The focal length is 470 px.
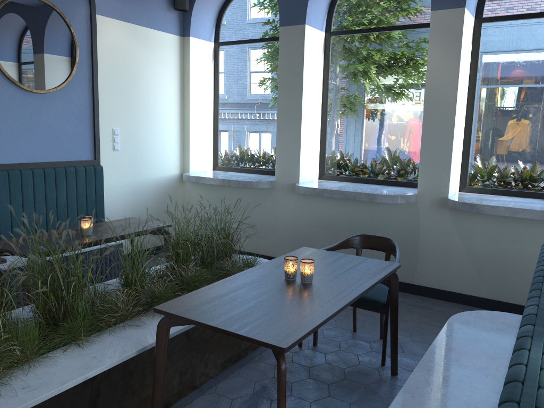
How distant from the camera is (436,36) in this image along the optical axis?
4.29 metres

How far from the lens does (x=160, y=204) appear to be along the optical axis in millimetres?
5838

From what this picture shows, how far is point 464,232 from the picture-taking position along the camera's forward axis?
4.36 meters

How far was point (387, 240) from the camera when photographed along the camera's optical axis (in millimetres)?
3551

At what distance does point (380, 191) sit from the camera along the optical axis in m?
4.64

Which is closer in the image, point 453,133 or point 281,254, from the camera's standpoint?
point 453,133

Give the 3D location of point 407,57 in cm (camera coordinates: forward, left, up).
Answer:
(494, -142, 153)

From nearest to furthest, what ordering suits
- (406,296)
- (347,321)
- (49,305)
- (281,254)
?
(49,305) < (347,321) < (406,296) < (281,254)

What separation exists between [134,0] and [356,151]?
297 centimetres

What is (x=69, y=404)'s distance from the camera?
2.07 m

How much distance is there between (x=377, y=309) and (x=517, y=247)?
69.4 inches

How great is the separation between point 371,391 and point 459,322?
0.68 m

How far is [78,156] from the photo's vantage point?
15.7 ft

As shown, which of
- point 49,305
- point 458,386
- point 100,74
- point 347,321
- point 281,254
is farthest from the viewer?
point 281,254

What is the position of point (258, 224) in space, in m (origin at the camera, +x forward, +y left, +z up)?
(5.59, 0.16, -0.24)

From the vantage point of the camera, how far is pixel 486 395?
2.05 m

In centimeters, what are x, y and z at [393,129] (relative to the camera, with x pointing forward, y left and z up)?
(510, -132, 80)

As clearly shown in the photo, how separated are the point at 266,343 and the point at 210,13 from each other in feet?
17.0

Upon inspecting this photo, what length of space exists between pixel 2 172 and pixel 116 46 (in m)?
1.82

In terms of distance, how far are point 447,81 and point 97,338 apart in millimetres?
3595

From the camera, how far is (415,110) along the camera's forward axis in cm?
495

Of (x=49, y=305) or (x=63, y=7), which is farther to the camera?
(x=63, y=7)

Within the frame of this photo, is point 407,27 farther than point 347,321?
Yes
